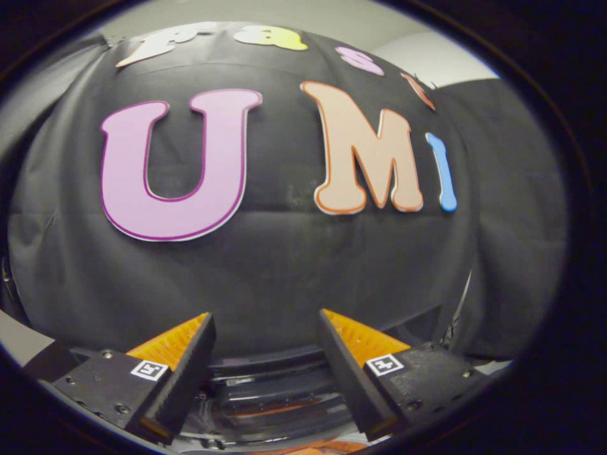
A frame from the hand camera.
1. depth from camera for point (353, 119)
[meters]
0.369
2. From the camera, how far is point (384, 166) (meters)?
0.397
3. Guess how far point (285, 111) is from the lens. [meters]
0.334
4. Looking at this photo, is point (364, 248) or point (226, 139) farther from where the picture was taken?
point (364, 248)
